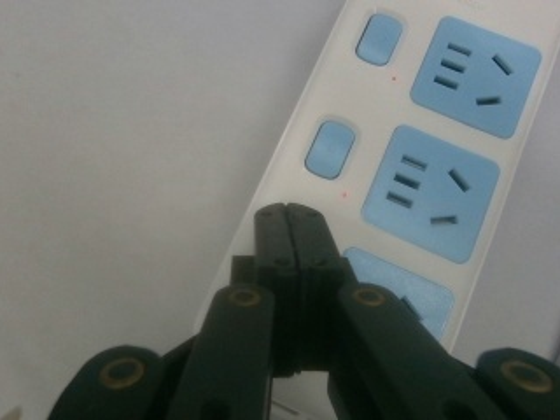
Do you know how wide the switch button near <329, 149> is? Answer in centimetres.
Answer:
About 1.1 centimetres.
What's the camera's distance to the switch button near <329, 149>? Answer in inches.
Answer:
Approximately 4.6 inches.
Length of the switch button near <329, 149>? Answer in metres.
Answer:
About 0.018 metres.
